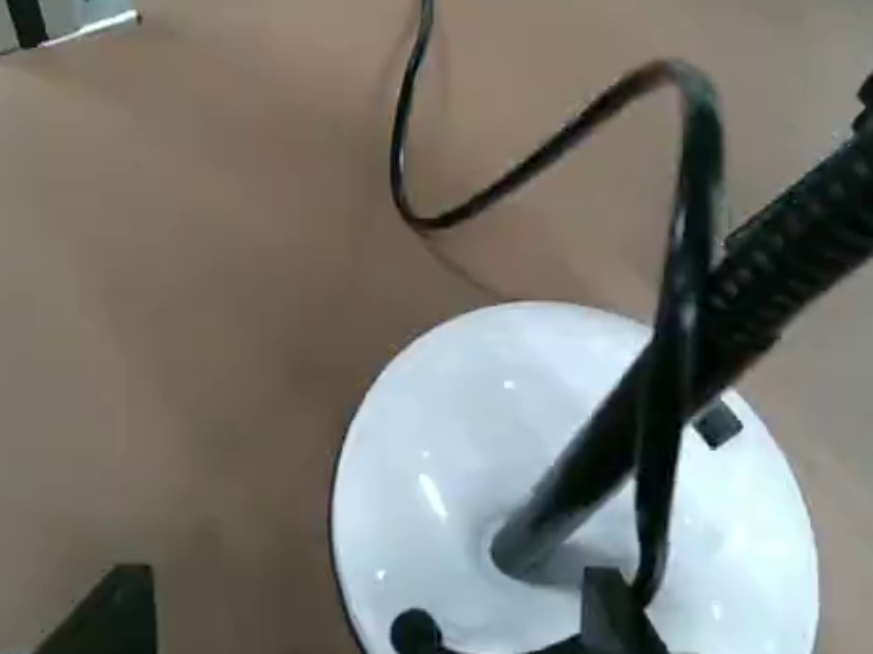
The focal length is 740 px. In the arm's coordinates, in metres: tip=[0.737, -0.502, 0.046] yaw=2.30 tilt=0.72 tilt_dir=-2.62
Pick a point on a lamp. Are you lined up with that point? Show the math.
Lamp: pixel (571, 529)
Going straight down, the gripper lands at: (355, 617)
Error right in the picture ≈ 0.042 m
Error up in the picture ≈ 0.011 m
Picture right, in the arm's axes = (cos(yaw), sin(yaw)) = (cos(2.30), sin(2.30)) = (-0.666, 0.746)
Picture up, in the arm's axes = (-sin(yaw), cos(yaw)) = (-0.746, -0.666)
Move = error right × picture right + error up × picture up = 0.042 × (-0.666, 0.746) + 0.011 × (-0.746, -0.666) = (-0.036, 0.024) m
Goal = tip + move = (0.737, -0.502) + (-0.036, 0.024) = (0.701, -0.478) m
Length of the move = √((-0.036)² + 0.024²) = 0.043 m
Lined up (within 0.02 m)? 0.043 ≥ 0.02, so no
